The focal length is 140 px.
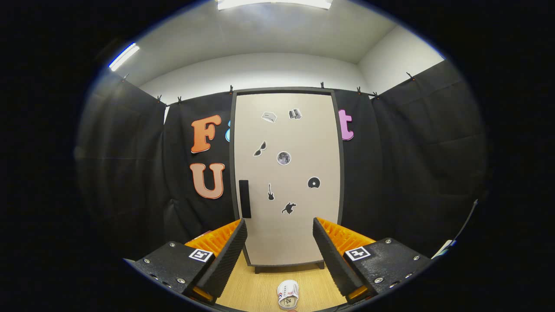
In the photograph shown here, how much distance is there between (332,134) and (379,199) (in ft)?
3.316

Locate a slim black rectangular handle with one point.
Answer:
(245, 198)

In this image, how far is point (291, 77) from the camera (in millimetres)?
1096

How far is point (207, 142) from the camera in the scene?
92.3 cm

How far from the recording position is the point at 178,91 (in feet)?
3.203

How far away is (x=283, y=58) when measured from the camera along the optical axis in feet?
3.646

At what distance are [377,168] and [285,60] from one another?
1485mm

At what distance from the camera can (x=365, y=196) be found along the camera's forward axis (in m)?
1.036

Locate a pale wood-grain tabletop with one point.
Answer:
(260, 290)

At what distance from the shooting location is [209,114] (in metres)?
0.932

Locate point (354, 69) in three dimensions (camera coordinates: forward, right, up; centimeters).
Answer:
(116.1, 86.0, 123.9)

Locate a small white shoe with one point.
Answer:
[288, 294]

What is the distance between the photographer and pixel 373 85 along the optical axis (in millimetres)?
1042

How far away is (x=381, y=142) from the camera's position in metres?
0.982

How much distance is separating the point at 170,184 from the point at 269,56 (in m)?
1.677

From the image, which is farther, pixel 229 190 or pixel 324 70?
pixel 324 70

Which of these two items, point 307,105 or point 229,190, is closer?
point 307,105

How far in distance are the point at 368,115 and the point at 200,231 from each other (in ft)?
6.074

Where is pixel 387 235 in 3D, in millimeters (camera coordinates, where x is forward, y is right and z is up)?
(765, 884, -704)

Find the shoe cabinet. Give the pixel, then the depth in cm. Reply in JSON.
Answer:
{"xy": [286, 177], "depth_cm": 42.8}
